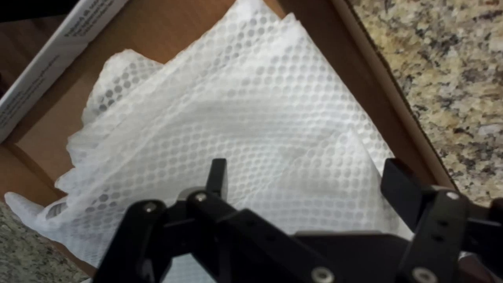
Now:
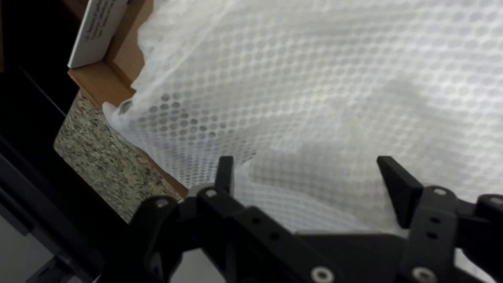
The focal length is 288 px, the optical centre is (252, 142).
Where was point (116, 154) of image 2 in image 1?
[8, 234]
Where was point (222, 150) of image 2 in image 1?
hidden
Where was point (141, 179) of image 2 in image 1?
[40, 259]
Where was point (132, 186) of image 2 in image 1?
[26, 267]
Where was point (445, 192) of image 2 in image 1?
on the gripper
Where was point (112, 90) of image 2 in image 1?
[12, 174]
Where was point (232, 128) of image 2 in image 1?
hidden
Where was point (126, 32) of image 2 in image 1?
[36, 121]
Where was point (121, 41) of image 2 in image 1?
[28, 128]
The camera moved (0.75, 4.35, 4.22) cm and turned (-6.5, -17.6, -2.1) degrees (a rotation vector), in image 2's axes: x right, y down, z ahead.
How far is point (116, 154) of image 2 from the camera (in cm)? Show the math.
In image 1: (8, 234)
Lens distortion: small
Corrected for the turn = (8, 234) rotated by (6.5, 17.6, 2.1) degrees = (134, 181)
Shift in y = 181 − 154 = 27 px
Pixels from centre = 181 − 142 = 39 px
Depth = (focal length × move down − pixels from centre × move ahead) ÷ shift = (288 × 4.35 − 39 × 4.22) ÷ 27 = (1252.8 − 164.58) ÷ 27 = 1088.22 ÷ 27 = 40.3 cm
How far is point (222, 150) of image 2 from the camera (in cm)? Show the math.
In image 1: hidden, so can't triangulate
Estimated depth ≈ 19.9 cm
